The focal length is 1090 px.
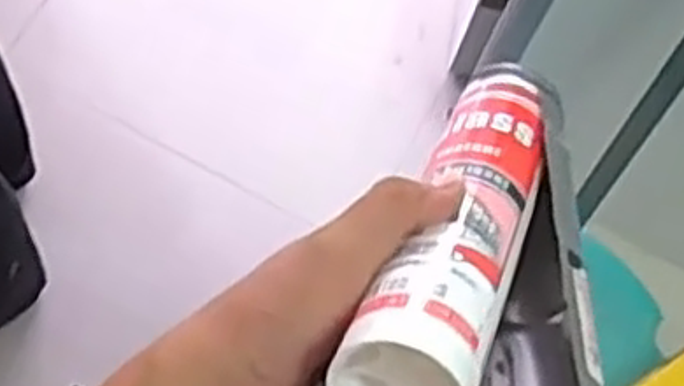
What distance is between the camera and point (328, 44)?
1978 mm

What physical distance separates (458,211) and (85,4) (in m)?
1.472

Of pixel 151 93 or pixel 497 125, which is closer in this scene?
pixel 497 125

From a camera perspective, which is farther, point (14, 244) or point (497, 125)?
point (14, 244)

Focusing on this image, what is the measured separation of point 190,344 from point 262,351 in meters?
0.027

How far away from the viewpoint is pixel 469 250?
415mm

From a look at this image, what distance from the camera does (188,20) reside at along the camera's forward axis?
188.9 centimetres

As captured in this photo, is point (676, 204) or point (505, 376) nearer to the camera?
point (505, 376)

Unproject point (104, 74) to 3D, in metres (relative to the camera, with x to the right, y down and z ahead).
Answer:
(-0.408, -0.204, 1.853)

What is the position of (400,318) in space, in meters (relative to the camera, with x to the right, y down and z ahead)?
(0.020, 0.043, 0.378)

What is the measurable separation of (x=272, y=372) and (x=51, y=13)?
58.41 inches

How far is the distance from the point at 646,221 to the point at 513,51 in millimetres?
264

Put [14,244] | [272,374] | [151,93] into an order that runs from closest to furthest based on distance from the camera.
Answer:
[272,374] → [14,244] → [151,93]

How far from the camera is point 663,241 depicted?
136.2 centimetres

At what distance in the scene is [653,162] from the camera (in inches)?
52.70

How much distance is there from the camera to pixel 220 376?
0.379m

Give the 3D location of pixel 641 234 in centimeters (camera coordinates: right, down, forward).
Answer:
(35.7, 5.0, 137.7)

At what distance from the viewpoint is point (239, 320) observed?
386mm

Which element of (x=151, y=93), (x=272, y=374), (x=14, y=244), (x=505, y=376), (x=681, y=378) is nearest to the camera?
(x=272, y=374)

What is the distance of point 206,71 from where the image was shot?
1.920 m

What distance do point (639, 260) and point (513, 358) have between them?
0.979m

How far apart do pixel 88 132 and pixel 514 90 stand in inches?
57.32

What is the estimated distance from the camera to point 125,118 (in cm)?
190.8
